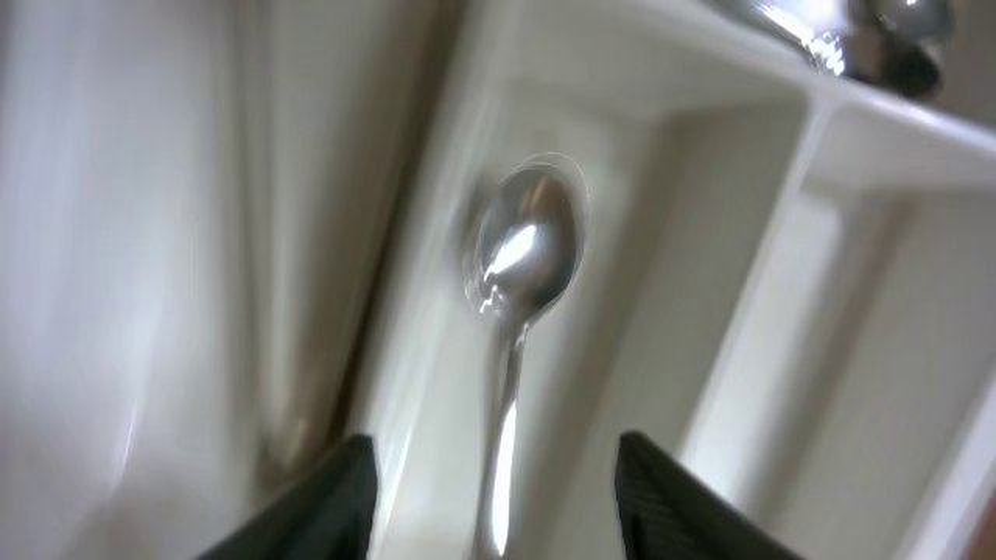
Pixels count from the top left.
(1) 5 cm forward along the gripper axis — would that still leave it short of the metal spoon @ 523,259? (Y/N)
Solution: Y
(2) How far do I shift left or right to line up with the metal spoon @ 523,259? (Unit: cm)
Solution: About 1.0 cm right.
